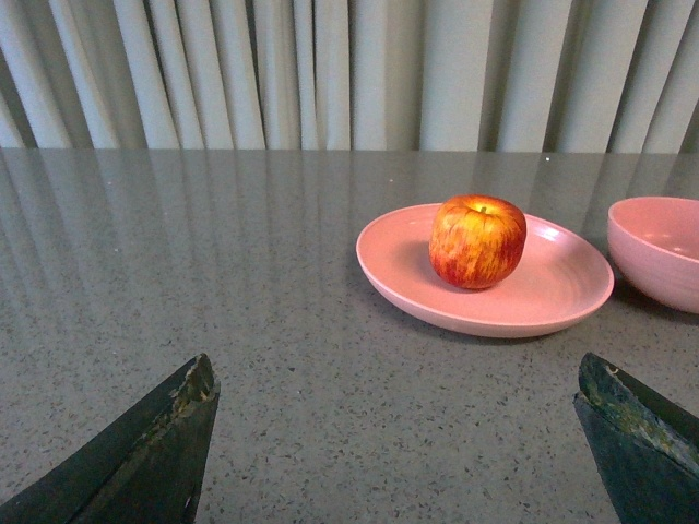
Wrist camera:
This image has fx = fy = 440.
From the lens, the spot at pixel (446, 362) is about 27.0cm away.
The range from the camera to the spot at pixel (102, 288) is 34.6cm.
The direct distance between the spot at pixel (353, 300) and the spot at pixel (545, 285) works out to 15.4cm.
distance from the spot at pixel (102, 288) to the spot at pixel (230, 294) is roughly 10.5cm
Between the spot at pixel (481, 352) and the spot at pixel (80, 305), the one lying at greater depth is the spot at pixel (80, 305).
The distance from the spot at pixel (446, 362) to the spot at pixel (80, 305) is 27.0cm.
